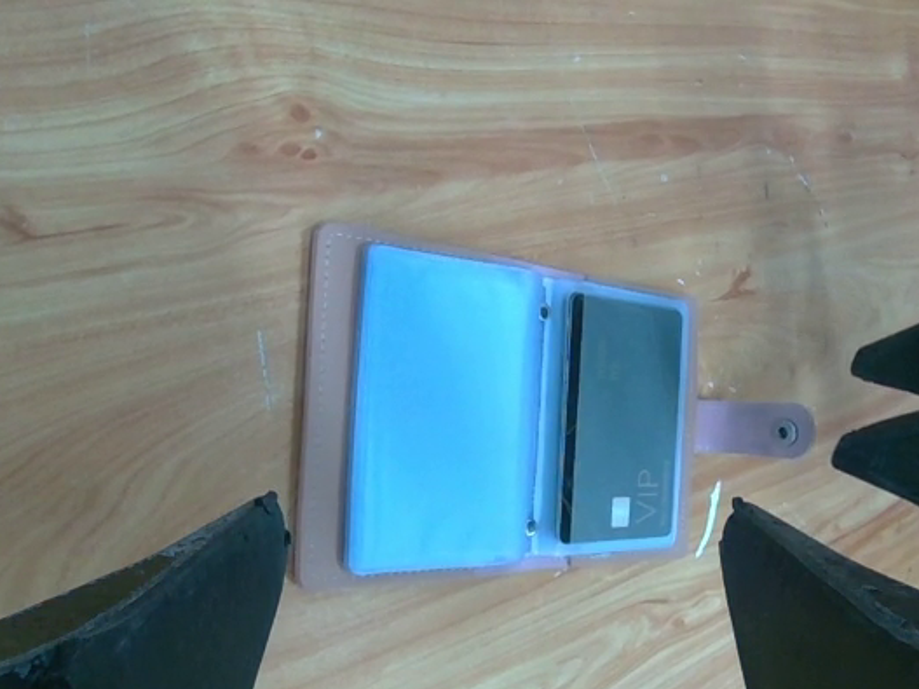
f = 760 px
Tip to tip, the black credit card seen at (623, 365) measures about 86 millimeters.
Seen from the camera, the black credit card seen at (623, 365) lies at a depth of 271 millimeters.
